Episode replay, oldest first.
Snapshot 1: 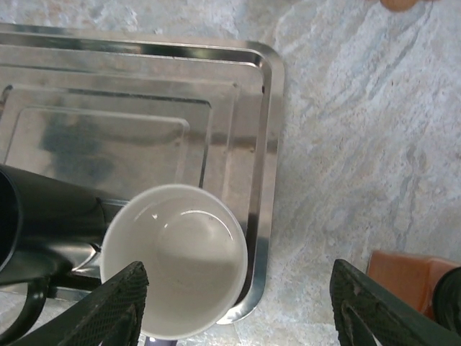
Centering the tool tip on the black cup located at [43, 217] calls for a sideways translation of 12 cm left.
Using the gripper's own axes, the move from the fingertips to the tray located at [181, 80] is 6 cm left, 3 cm up and 22 cm forward.
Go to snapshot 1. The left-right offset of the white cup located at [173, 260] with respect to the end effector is 6 cm left.
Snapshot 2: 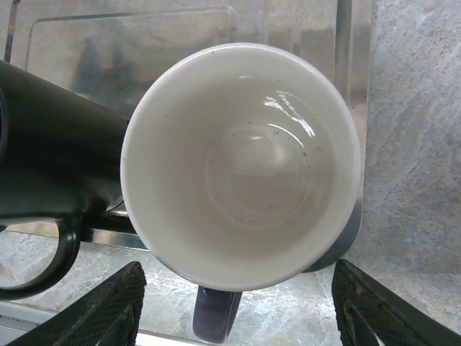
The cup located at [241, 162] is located 9 cm from the end effector's fingertips.
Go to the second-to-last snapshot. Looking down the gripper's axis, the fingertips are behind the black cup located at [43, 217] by 8 cm.
